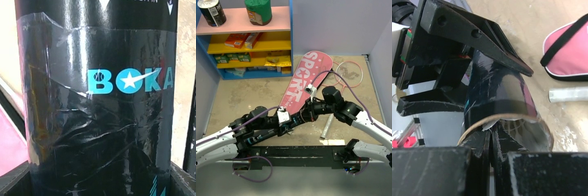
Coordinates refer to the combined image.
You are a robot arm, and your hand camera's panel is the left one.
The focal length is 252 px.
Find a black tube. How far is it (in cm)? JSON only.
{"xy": [98, 125], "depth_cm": 8.2}
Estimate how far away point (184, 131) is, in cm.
32.8
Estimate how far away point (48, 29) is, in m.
0.078
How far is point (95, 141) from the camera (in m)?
0.083
